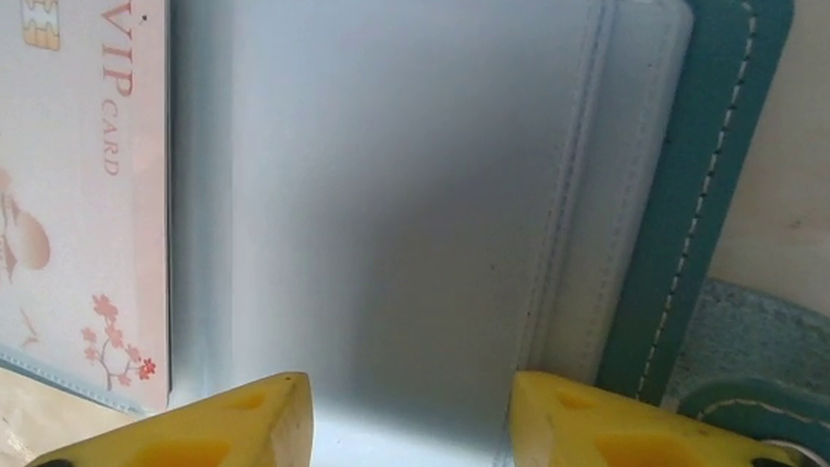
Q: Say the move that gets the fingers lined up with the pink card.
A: In the plane perpendicular to the gripper's axis, the tool must move to align with the pink card by 66 mm left and 28 mm up.
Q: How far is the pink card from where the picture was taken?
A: The camera is separated from the pink card by 110 mm.
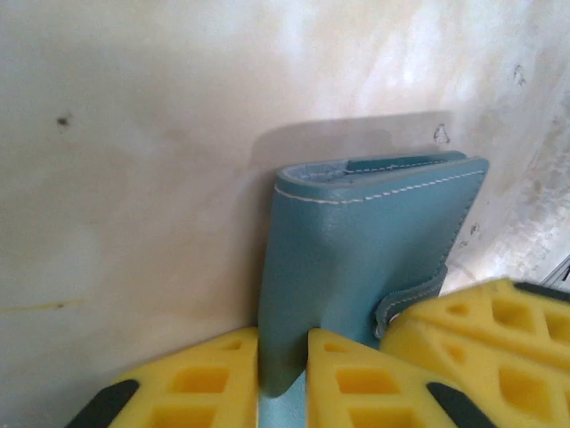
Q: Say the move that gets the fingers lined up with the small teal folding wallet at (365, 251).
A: In the plane perpendicular to the gripper's axis, the tool must move to align with the small teal folding wallet at (365, 251) by 20 mm right and 28 mm up.
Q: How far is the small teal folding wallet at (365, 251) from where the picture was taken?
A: The camera is separated from the small teal folding wallet at (365, 251) by 83 mm.
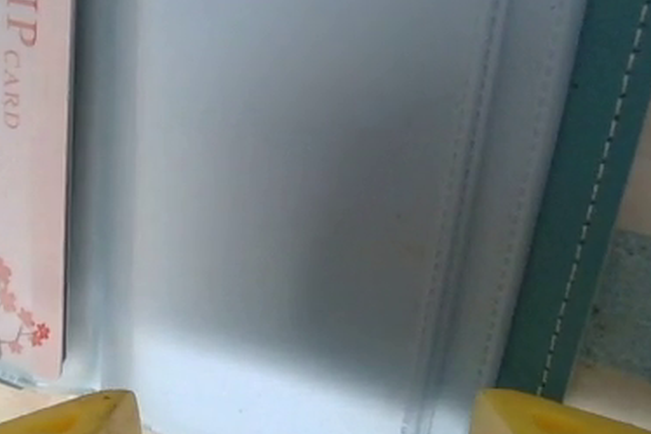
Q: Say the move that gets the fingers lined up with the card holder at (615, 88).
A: In the plane perpendicular to the gripper's axis, the tool must move to align with the card holder at (615, 88) by 43 mm right and 41 mm up.
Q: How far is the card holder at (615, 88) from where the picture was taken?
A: The camera is separated from the card holder at (615, 88) by 94 mm.
